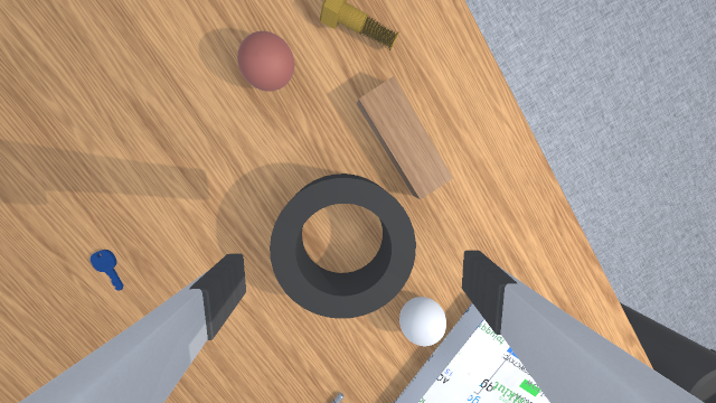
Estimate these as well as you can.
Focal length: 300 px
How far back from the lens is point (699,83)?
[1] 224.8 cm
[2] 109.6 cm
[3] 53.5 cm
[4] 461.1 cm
2
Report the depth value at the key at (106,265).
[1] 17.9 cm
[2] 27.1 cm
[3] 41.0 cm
2
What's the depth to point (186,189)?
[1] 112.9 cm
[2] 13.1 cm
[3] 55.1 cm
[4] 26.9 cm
4
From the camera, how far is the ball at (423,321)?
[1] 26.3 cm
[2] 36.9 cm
1
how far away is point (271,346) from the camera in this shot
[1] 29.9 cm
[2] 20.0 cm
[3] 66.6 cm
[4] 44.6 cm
1
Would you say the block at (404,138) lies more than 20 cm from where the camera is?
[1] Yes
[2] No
1
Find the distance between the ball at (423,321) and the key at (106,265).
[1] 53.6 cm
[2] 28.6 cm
2
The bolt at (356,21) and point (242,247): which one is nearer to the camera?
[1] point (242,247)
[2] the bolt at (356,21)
2
